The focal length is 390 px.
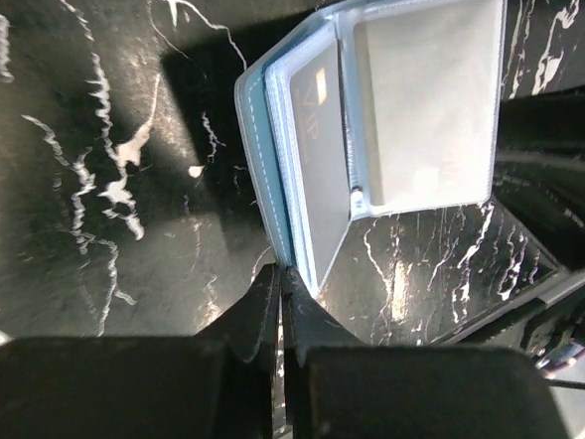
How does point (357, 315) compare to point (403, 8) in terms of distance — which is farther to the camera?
point (357, 315)

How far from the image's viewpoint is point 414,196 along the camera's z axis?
0.182 m

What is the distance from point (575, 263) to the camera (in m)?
0.184

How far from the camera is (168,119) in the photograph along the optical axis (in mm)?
144

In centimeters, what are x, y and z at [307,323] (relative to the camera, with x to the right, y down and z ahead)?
(0.3, 2.4, 8.8)

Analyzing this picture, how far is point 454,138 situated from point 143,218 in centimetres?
13.3

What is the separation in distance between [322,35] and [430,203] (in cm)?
9.3

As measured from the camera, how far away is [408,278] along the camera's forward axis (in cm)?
26.3

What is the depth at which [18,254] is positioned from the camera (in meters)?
0.137

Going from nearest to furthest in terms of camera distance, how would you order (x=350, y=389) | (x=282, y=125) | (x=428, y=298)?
(x=350, y=389) < (x=282, y=125) < (x=428, y=298)

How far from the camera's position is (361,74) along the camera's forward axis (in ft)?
0.518

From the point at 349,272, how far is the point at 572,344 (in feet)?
1.270

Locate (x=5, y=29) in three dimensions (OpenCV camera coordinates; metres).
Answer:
(-0.084, -0.056, 0.111)

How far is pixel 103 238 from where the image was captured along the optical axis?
15.0 cm

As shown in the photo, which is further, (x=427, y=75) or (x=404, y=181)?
(x=404, y=181)

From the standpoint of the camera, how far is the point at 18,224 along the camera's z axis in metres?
0.133

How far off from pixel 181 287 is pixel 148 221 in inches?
1.47

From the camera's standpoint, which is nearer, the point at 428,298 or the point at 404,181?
the point at 404,181

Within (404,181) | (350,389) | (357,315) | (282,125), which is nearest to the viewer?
(350,389)

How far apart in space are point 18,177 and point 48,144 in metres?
0.015

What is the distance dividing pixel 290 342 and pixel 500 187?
0.513 ft

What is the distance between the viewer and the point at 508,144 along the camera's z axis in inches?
8.31

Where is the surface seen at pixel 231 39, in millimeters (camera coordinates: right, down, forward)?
(-23, -67, 144)
